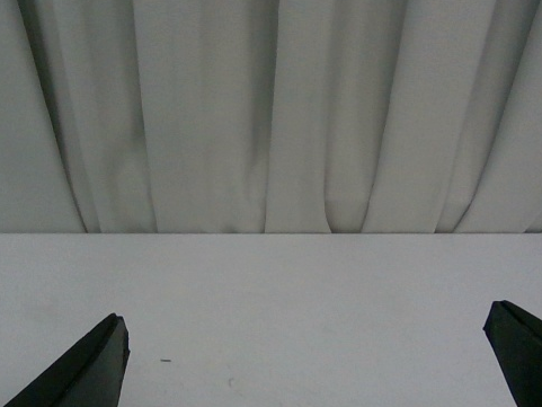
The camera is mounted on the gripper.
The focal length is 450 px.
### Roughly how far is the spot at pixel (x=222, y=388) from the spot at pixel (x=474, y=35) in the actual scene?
16 inches.

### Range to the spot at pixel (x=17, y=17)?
17 inches.

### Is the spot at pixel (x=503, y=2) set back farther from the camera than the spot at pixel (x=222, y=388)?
Yes.

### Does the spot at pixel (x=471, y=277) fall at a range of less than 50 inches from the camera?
Yes.

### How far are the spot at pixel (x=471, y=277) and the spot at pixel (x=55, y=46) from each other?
21 inches.

